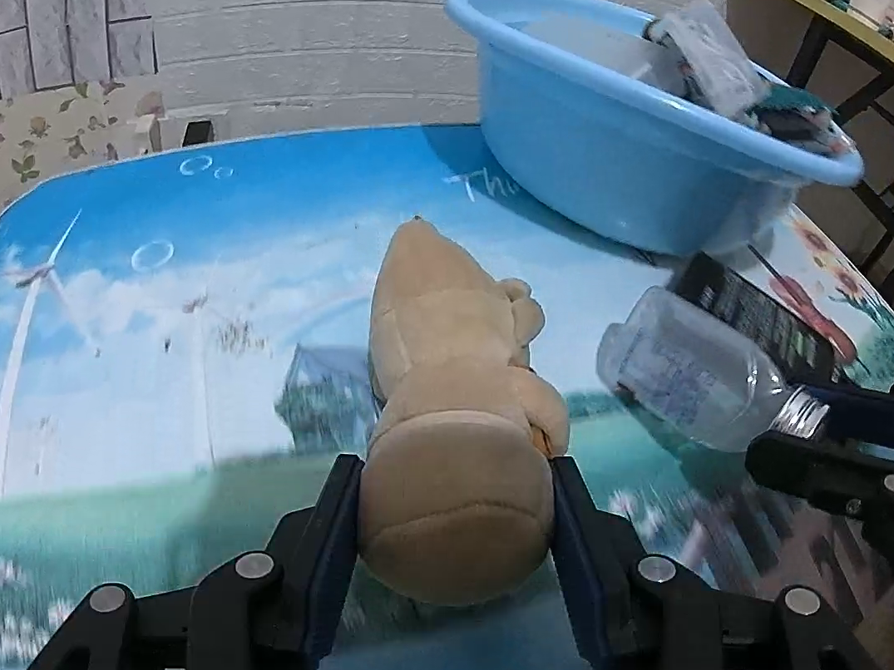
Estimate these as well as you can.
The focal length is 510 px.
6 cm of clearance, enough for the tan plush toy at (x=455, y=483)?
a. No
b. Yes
b
